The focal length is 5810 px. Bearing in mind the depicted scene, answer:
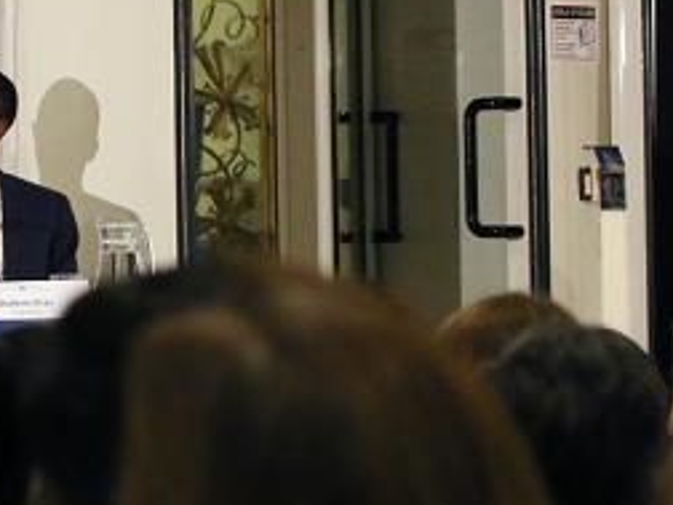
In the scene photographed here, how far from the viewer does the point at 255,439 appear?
221cm

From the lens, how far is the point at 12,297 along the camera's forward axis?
12416mm

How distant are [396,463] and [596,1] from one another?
1393cm

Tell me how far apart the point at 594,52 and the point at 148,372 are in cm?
1391

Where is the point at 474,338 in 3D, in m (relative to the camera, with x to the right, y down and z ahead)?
(0.16, 0.10, 6.75)

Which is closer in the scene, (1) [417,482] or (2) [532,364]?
(1) [417,482]

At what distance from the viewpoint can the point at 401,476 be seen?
2.25 m

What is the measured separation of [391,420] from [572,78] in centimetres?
1389

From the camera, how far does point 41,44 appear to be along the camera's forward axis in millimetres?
16364

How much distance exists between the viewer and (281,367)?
2246mm

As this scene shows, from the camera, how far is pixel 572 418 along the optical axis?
5.01 meters

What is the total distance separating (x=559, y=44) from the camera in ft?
52.6

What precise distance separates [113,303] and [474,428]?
96 centimetres

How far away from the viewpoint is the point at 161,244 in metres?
16.5

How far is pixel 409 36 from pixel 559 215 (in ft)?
3.77

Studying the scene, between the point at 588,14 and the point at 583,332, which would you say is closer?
the point at 583,332

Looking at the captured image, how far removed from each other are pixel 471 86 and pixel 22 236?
244 cm

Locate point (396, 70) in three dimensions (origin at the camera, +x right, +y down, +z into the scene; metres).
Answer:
(0.18, -0.54, 17.36)

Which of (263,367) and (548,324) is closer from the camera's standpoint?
(263,367)

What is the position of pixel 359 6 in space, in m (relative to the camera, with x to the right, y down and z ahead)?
(0.07, -0.73, 17.37)

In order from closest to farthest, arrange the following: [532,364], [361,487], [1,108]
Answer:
[361,487] → [532,364] → [1,108]

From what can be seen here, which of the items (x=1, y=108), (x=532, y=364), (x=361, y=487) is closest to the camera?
(x=361, y=487)

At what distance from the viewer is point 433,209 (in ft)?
57.0
